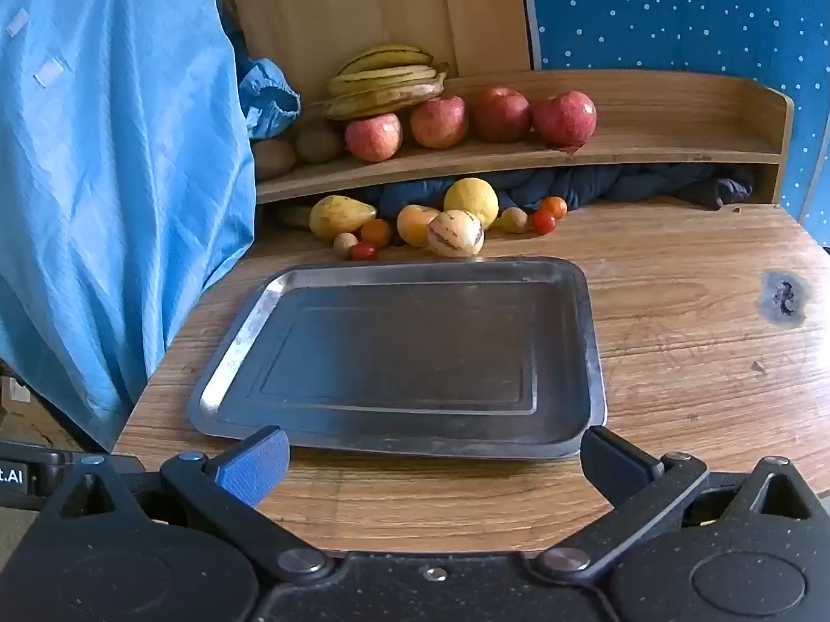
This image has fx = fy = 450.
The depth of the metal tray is 0.298 metres.
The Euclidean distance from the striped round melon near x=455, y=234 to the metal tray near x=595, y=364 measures 0.179 metres.
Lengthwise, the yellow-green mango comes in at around 0.070 metres.
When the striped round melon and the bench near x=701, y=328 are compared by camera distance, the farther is the striped round melon.
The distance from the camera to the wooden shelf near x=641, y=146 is 0.443 metres.
